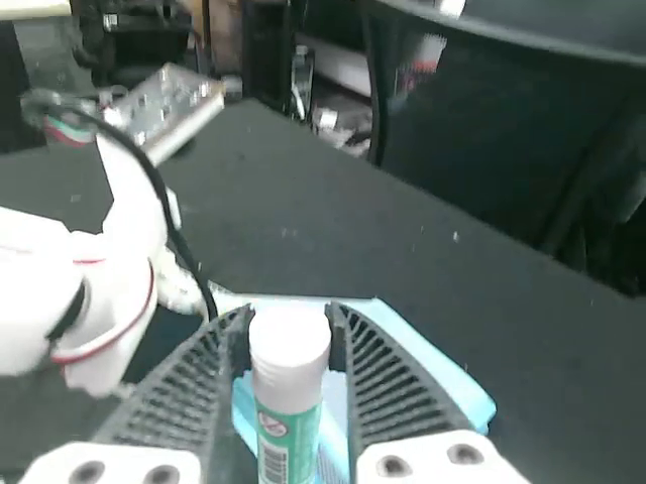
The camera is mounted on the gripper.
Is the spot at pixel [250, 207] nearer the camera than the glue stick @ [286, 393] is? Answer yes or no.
no

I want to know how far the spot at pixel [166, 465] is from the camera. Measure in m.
approx. 0.071m

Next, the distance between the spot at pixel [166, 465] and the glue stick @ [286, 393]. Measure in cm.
approx. 4.8cm

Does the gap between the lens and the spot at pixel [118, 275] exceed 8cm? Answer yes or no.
yes

